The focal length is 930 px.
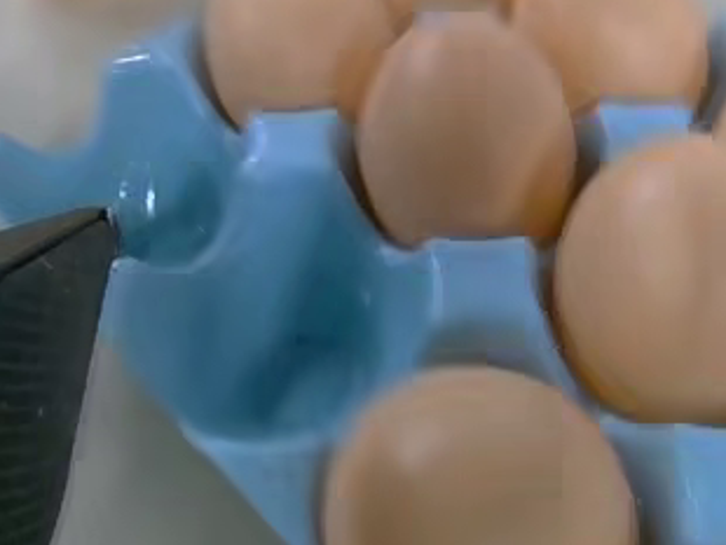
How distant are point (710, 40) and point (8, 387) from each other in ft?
0.519

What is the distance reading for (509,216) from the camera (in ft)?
0.512

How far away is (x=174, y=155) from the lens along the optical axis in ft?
0.594

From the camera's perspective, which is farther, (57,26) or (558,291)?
(57,26)

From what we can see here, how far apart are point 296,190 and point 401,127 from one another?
0.022 meters

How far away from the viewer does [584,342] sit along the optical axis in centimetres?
14.1

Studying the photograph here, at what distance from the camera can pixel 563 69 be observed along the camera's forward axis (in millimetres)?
173

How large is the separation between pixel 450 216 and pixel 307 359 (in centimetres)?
3.5

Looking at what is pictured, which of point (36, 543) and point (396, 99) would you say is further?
point (396, 99)

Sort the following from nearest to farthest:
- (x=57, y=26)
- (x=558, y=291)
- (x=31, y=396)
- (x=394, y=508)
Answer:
(x=31, y=396)
(x=394, y=508)
(x=558, y=291)
(x=57, y=26)

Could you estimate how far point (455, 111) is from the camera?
158 mm

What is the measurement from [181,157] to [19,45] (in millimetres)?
99

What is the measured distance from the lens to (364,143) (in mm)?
168

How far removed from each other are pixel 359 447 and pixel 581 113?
8.4 cm

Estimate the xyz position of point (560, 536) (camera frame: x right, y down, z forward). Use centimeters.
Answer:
(2.3, 3.0, 11.0)

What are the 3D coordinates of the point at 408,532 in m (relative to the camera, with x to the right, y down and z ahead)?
(0.005, 0.030, 0.112)

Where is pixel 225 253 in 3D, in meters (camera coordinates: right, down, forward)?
(-0.023, -0.003, 0.161)

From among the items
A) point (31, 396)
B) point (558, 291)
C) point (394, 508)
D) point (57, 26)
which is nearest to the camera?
point (31, 396)

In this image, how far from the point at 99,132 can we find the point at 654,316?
11.2 cm

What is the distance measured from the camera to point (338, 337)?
16.2 centimetres

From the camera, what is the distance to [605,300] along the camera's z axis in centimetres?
13.8

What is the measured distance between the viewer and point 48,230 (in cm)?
9.3

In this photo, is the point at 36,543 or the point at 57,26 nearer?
the point at 36,543
